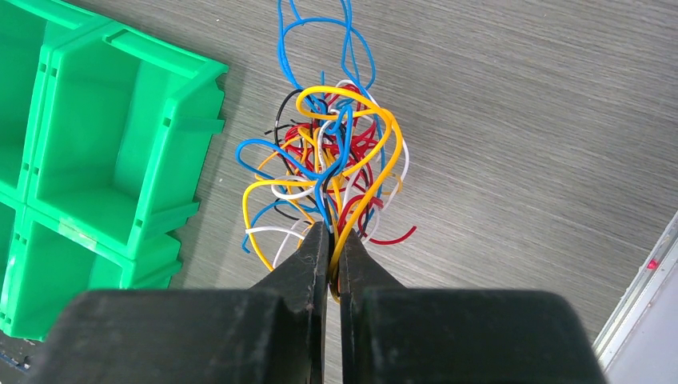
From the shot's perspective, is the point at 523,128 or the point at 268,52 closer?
the point at 523,128

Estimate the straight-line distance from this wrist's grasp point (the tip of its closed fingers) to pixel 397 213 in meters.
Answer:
0.176

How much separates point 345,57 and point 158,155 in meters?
0.176

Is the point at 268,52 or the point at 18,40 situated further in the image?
the point at 18,40

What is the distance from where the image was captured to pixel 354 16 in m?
0.298

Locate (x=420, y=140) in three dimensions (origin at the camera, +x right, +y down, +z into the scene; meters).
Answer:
(0.069, -0.046, 0.302)

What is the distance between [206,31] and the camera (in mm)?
331

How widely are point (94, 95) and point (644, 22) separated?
0.460 m

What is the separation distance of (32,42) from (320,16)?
0.311m

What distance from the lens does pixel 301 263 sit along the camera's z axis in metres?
0.098

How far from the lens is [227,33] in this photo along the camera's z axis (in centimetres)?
32.6

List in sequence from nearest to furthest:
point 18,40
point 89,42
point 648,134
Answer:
point 648,134 < point 89,42 < point 18,40

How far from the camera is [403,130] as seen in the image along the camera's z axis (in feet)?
0.998

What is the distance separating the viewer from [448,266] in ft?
1.030

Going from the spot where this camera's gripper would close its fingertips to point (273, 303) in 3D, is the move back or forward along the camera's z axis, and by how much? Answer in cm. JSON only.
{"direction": "back", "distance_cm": 11.1}

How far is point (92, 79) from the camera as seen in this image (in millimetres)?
309

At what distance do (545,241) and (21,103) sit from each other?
546 millimetres

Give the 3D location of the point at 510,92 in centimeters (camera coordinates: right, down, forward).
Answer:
(13.8, -8.2, 28.1)

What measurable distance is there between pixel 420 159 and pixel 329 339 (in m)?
0.202

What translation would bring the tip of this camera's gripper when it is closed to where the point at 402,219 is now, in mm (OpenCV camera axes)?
(59, 7, 167)

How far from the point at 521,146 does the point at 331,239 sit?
0.744 feet

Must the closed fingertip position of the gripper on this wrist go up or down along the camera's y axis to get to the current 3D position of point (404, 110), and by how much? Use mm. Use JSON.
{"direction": "up", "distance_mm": 89}

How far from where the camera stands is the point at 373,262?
10.0cm

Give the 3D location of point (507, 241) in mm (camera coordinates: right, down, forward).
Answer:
(145, 42, 299)

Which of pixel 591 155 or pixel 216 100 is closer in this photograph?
pixel 591 155

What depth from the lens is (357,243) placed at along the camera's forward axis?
0.118 m

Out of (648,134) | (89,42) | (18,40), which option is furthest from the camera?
(18,40)
